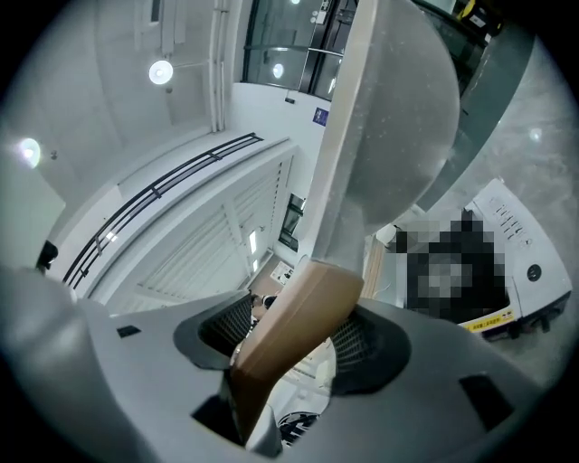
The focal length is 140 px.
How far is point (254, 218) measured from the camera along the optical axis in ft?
11.928

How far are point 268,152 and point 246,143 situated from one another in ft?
2.955

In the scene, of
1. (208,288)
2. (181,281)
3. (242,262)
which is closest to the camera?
(181,281)

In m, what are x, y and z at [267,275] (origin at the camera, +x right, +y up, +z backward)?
(-1.039, -2.142, -6.010)

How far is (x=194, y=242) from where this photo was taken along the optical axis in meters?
2.084

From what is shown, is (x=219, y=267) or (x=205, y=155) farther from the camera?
(x=219, y=267)

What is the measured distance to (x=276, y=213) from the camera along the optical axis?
4669mm

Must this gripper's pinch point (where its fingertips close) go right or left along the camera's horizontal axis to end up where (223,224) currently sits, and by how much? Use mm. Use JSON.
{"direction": "left", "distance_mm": 1322}

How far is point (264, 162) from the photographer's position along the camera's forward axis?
212.8cm

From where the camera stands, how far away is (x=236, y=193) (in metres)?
2.018

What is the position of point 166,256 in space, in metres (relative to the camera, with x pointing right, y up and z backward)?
(-1.720, -0.388, -1.496)

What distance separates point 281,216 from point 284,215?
141 millimetres

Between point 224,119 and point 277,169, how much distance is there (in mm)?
2245

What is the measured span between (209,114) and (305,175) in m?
3.589

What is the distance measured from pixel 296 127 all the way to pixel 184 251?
10.266 ft

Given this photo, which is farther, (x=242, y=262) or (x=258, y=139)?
(x=242, y=262)

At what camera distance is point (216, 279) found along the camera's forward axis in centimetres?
356.9

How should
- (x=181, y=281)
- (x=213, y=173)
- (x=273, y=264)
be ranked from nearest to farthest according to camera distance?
(x=213, y=173) < (x=181, y=281) < (x=273, y=264)

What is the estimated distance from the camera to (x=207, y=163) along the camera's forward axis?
2.173 meters

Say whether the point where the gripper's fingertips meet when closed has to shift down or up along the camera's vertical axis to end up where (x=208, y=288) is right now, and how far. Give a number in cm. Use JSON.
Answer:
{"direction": "down", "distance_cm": 162.4}

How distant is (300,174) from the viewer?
3.138 metres

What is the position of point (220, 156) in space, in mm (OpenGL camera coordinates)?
(-1364, 1400, -2332)

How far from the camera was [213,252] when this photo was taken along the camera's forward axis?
2.780 metres

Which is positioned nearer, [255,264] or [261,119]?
[261,119]

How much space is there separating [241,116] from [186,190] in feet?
8.869

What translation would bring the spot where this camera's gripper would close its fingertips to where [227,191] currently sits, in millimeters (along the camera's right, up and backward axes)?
(-870, 575, -1681)

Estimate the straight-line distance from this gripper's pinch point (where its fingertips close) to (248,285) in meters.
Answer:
6.328
